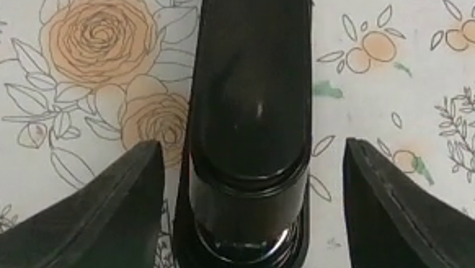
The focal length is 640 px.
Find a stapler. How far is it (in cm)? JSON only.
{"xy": [255, 67], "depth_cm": 14.8}
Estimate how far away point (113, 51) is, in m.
0.22
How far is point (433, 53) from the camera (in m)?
0.23
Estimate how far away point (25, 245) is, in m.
0.08
